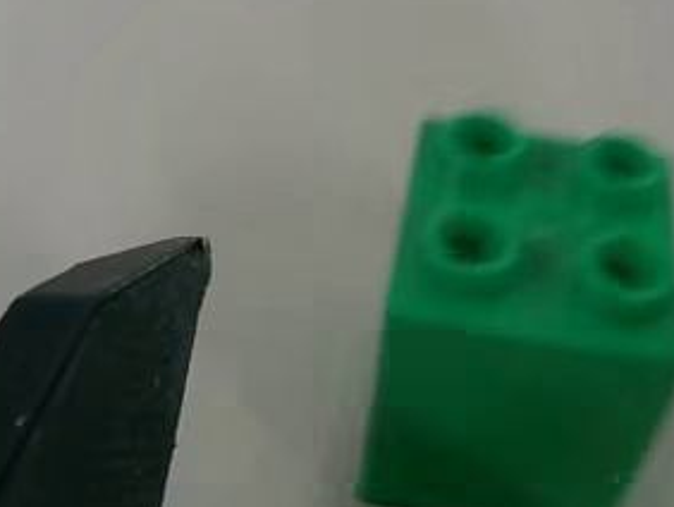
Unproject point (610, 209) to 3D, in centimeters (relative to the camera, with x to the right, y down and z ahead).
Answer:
(3.3, -0.5, 10.9)

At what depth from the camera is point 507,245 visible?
10.5 centimetres

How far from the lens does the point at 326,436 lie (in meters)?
0.12

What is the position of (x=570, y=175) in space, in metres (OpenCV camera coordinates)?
(0.029, -0.010, 0.114)

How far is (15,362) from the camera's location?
0.07 metres

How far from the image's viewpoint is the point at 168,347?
93 millimetres

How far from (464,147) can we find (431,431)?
0.04 metres

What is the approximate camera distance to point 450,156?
0.12 metres

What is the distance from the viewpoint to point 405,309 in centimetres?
10.3

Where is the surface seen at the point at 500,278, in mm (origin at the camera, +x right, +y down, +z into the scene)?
(18, 3, 102)

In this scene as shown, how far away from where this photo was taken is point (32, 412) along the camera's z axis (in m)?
0.07

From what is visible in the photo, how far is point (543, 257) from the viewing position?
0.350 ft

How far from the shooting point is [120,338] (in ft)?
0.26
